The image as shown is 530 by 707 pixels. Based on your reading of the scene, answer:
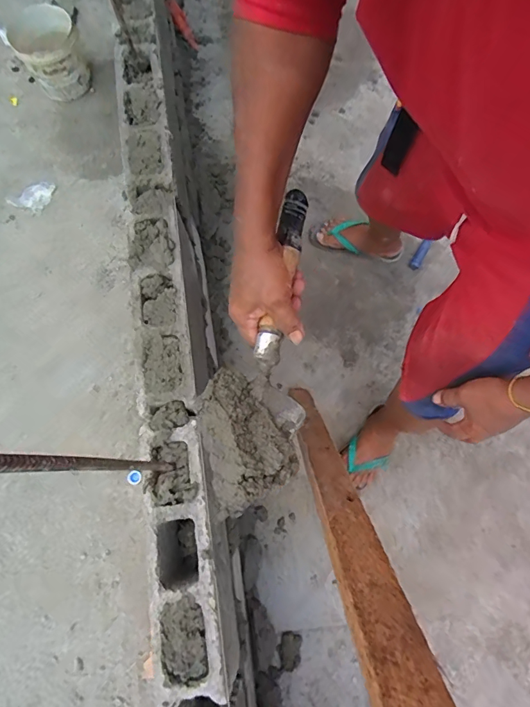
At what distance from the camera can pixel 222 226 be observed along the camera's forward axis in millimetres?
1325

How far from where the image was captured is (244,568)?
101.9cm

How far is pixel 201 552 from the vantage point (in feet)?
2.072

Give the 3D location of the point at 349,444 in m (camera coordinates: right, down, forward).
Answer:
(0.210, 0.228, 1.083)

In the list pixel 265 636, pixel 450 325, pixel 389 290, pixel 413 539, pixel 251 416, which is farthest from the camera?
pixel 389 290

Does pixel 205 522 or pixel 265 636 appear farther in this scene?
pixel 265 636

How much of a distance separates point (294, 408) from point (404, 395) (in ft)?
0.822

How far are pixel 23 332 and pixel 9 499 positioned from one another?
0.457 m

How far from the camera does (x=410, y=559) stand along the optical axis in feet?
3.436

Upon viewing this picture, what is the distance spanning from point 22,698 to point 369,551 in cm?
101.4

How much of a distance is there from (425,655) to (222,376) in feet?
1.047

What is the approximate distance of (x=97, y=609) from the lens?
3.410 feet

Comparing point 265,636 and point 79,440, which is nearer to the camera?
point 265,636

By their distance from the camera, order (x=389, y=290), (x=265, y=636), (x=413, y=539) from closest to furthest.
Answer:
(x=265, y=636) → (x=413, y=539) → (x=389, y=290)

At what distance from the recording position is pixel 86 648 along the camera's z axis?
3.333ft

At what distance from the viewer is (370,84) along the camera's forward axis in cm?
142.0

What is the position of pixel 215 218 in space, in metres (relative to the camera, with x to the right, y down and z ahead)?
(-0.151, -0.409, 1.319)

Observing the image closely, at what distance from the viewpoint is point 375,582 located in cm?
42.4

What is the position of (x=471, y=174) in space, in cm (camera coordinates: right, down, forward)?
(15.9, -13.8, 33.6)

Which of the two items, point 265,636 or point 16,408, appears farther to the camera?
point 16,408

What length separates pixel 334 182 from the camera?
4.531 ft

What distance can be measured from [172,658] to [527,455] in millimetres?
956

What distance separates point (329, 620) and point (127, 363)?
0.812m
